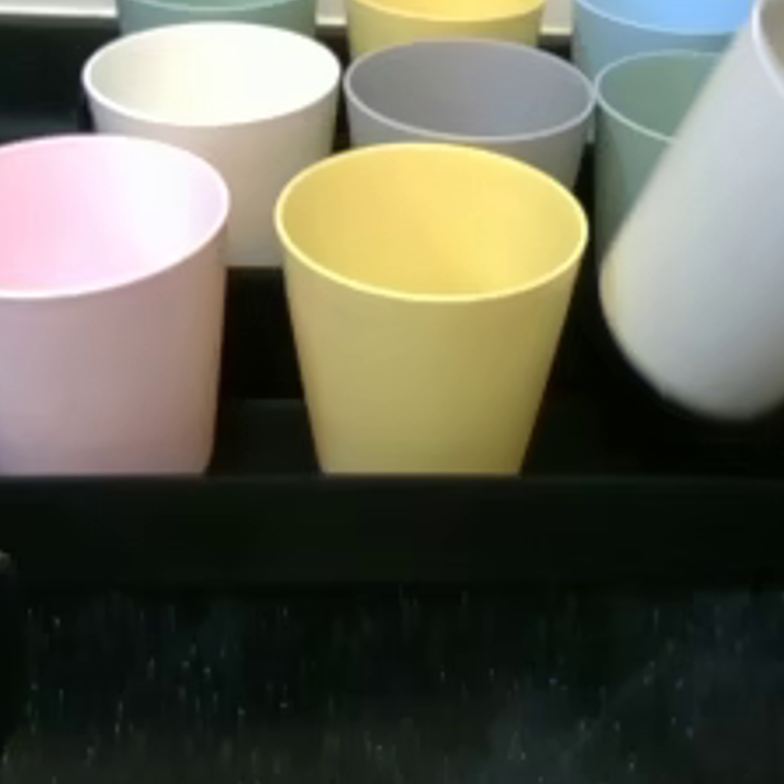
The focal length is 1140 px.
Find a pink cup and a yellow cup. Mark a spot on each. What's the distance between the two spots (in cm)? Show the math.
Pink cup: pixel (54, 236), depth ≈ 28.7 cm
Yellow cup: pixel (435, 232), depth ≈ 30.5 cm
Difference in the image plane ≈ 9.6 cm
Depth difference = 30.5 - 28.7 = 1.8 cm
Total distance = √(difference in the image plane² + depth difference²) = √(9.6² + 1.8²) = 9.8 cm
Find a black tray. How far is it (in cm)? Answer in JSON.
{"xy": [670, 498], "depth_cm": 27.1}
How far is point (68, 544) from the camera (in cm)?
26.4
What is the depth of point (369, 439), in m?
0.273
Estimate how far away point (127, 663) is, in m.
0.268
